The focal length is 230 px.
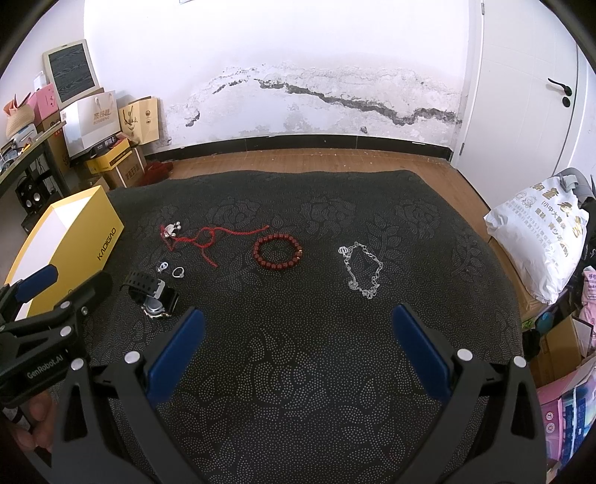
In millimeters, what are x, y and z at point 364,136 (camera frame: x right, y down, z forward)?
(461, -765, 1451)

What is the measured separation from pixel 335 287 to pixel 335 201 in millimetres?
173

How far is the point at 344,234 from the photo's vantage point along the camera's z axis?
13.28 inches

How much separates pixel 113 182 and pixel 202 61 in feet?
3.153

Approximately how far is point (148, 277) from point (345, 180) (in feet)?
1.249

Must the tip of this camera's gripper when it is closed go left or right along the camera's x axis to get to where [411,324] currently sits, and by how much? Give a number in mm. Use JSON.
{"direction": "right", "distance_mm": 49}

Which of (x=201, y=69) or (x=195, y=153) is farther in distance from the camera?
(x=195, y=153)

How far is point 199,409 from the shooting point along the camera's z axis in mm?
173

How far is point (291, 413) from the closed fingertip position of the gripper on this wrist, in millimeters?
135

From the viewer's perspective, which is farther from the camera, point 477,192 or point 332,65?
point 477,192

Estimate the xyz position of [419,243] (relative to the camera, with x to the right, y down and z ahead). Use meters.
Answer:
(0.187, -0.002, 0.322)

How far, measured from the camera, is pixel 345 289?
0.275 m

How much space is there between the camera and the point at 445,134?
1354mm

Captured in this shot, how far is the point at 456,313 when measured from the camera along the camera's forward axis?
237 mm

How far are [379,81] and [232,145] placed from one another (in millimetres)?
1115

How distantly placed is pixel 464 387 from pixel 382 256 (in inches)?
10.59

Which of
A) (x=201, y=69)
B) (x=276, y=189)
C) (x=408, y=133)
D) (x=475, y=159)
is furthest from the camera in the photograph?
(x=408, y=133)

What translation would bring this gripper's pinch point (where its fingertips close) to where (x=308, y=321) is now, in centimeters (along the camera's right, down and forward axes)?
(1.0, 5.0, 11.8)

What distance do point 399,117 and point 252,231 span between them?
152.6 cm

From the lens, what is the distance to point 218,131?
55.83 inches

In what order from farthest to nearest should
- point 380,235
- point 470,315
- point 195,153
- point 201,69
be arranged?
point 195,153
point 201,69
point 380,235
point 470,315

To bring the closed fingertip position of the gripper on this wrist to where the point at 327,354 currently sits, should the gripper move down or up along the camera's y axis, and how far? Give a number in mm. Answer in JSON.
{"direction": "down", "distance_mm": 79}

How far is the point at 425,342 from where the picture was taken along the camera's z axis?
0.076 metres

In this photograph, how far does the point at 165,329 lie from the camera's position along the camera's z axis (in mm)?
235

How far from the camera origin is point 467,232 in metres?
0.337

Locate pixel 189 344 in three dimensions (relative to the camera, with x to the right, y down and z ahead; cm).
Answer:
(-5.0, 4.5, 8.9)
